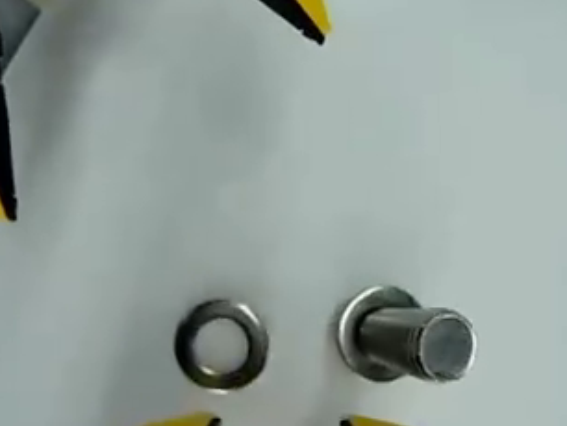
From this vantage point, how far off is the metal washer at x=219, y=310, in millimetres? 150
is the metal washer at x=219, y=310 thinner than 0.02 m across no
